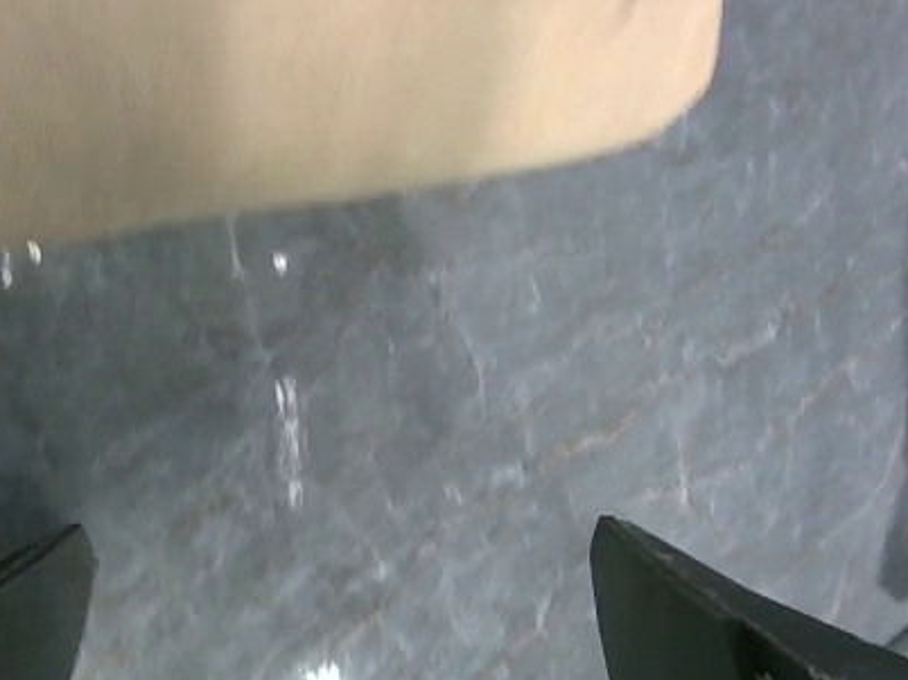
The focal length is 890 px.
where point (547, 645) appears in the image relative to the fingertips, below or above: Below.
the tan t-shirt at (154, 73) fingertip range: 0.080 m.
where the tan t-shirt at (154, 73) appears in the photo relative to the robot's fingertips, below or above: Above.
